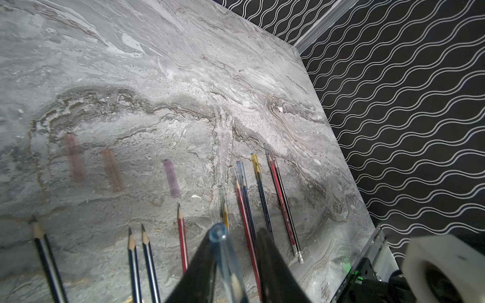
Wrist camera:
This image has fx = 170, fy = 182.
Q1. Camera frame question: should the TCP go up or down to point at the red pencil at (184, 253)?
A1. Move the hand down.

Q2. How far is it from the fingertips to the black pencil at (49, 266)? Answer in meters. No need to be exact.
A2. I estimate 0.17m.

Q3. Along the approach direction, how far is the red pencil at (184, 253) past the fingertips? Answer in meters. No need to be exact.
A3. Approx. 0.06m.

Q4. How far does the red pencil at (184, 253) sit to either side of the jaws? Answer in meters. No need to be exact.
A4. From here, 0.06m left.

